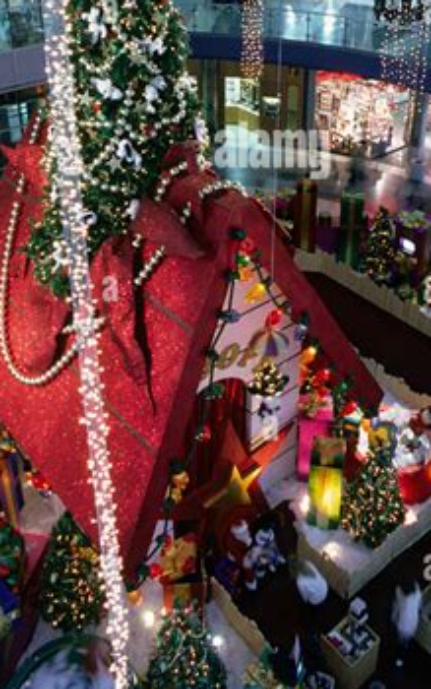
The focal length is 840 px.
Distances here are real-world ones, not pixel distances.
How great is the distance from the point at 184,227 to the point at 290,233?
739 cm

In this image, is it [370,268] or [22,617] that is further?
[370,268]

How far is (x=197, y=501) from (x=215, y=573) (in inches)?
37.9

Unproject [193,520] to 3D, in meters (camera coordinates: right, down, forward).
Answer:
(-0.20, 1.74, 9.02)

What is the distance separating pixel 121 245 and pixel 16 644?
3848mm

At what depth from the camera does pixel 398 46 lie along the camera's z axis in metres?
15.7

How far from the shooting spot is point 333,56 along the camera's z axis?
16204mm

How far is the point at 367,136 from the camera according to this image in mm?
19055

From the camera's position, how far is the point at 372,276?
533 inches

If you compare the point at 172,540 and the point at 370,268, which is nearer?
the point at 172,540

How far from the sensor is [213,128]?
20.5 meters

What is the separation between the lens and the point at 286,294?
7757 mm

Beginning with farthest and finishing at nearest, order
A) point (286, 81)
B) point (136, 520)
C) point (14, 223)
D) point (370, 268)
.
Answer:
point (286, 81) > point (370, 268) > point (14, 223) > point (136, 520)

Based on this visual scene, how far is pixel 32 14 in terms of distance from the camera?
600 inches

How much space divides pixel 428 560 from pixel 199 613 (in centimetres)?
252

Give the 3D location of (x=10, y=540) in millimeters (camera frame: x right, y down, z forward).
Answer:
(-1922, 1800, 8568)

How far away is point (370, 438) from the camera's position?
9786 mm

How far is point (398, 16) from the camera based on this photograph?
51.4 ft

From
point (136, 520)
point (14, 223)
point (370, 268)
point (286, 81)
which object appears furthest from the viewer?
point (286, 81)

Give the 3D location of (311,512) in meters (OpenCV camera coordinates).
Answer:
(1.11, 1.87, 9.98)

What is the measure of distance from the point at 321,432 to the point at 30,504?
3.47 meters

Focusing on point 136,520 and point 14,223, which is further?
point 14,223

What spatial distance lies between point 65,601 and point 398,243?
24.7 ft
